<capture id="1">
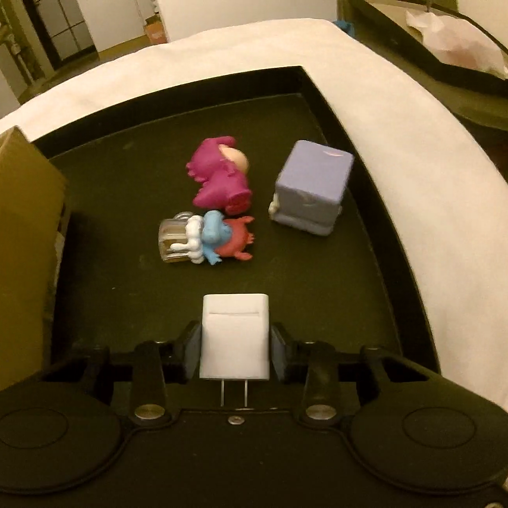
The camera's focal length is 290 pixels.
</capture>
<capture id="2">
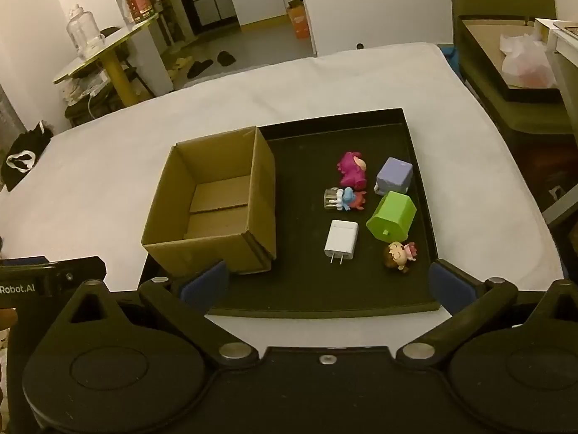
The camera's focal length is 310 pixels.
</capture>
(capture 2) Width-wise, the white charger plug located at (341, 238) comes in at 1.4 inches.
